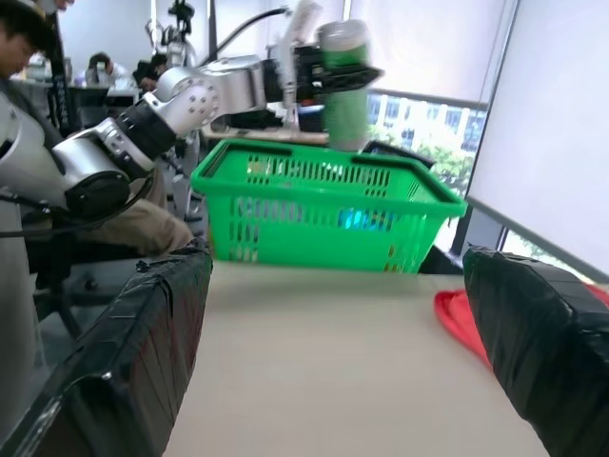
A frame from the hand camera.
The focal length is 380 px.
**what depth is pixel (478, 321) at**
9.4 cm.

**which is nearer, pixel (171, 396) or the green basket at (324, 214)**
Pixel (171, 396).

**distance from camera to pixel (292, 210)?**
54.4 cm.

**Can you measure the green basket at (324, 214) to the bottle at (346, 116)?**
17.5 cm.

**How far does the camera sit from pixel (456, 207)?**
53.5 cm.

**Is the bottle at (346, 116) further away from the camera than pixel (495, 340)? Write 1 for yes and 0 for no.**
1

